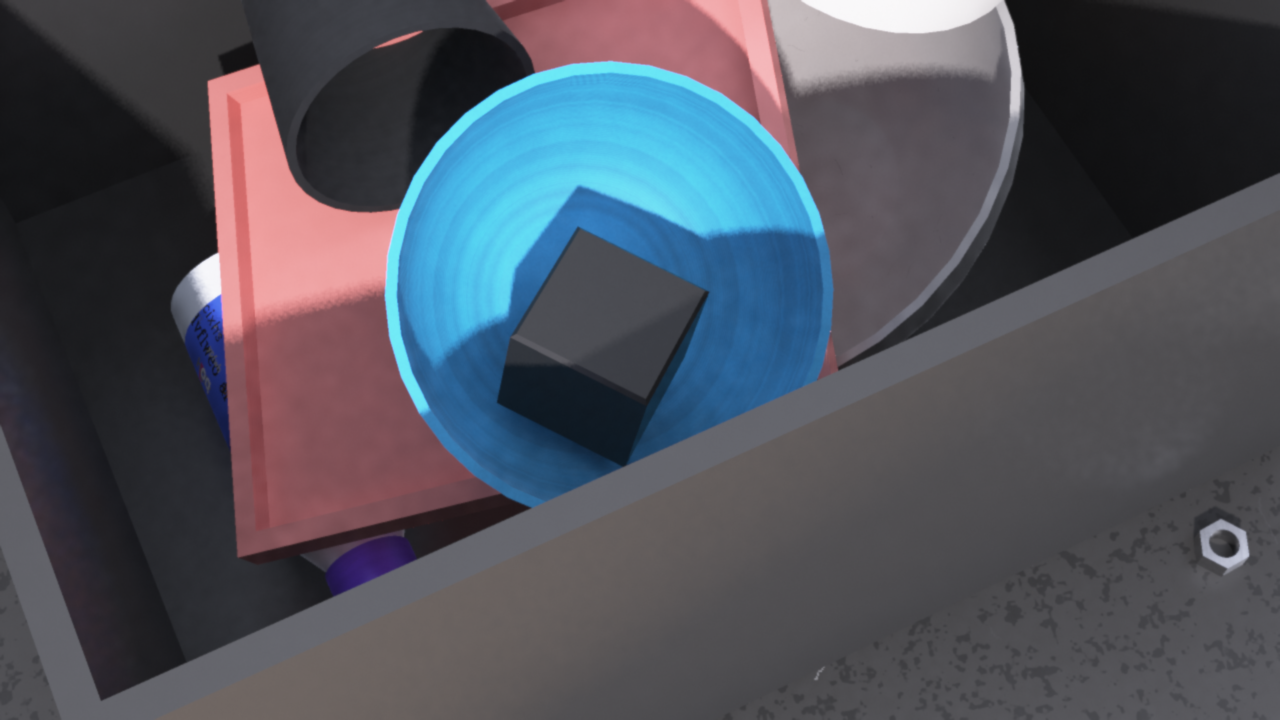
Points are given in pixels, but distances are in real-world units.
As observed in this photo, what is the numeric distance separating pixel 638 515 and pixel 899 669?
0.232 m

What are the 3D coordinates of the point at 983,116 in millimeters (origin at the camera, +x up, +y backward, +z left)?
(81, -609, -114)

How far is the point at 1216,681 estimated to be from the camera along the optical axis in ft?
2.048

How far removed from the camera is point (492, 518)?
0.647 metres

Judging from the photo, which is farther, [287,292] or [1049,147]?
[1049,147]

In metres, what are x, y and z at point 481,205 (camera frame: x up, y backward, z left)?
(0.045, -0.532, 0.046)

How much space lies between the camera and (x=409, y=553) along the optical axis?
23.80 inches

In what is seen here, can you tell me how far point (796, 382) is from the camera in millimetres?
523

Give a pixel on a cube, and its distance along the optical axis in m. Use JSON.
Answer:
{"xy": [600, 346], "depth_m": 0.492}

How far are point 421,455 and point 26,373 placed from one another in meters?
0.124

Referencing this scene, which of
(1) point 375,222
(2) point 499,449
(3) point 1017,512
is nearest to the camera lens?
(2) point 499,449

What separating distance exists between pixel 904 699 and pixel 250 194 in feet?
0.931

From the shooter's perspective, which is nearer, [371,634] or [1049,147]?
[371,634]

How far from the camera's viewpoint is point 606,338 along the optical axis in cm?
49.3

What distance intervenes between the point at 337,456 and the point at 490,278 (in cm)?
9.3

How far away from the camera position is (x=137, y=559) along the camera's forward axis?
0.608 m

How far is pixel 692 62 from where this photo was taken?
59.0 cm

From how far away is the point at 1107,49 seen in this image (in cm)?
66.0
